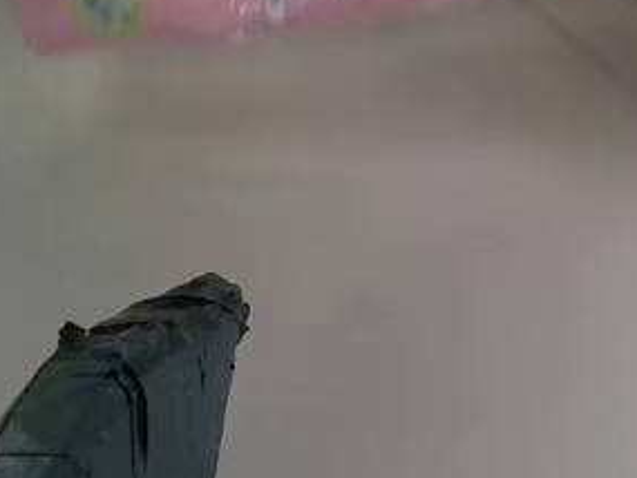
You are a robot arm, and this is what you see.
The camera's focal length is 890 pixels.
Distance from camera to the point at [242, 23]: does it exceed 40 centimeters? nope
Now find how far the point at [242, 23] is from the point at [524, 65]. approx. 13 centimeters
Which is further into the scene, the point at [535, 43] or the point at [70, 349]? the point at [535, 43]
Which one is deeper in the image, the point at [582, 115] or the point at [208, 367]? the point at [582, 115]
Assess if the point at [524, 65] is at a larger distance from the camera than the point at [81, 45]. yep
